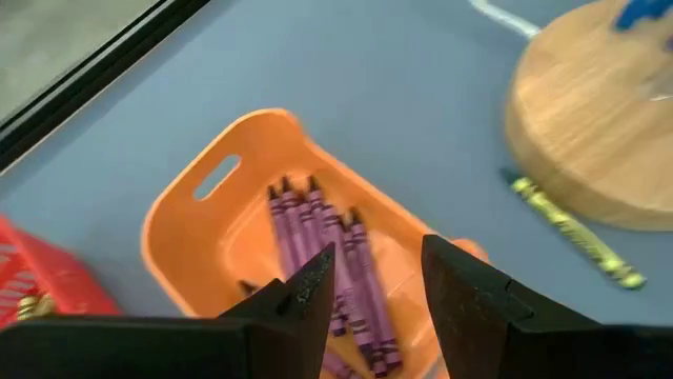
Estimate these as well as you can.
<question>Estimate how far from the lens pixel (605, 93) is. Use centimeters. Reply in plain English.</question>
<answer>Pixel (605, 93) lies at roughly 18.8 centimeters from the camera.</answer>
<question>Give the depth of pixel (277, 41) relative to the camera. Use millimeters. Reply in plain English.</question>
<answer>Pixel (277, 41) is at a depth of 285 millimeters.</answer>
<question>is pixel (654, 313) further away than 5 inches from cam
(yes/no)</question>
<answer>Yes.</answer>
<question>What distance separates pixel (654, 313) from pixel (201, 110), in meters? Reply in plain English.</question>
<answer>From pixel (654, 313) to pixel (201, 110) it is 0.317 meters.</answer>
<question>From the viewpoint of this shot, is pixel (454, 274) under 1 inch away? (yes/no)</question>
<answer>No.</answer>
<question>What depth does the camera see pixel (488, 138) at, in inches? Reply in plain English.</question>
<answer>The depth of pixel (488, 138) is 8.8 inches.</answer>
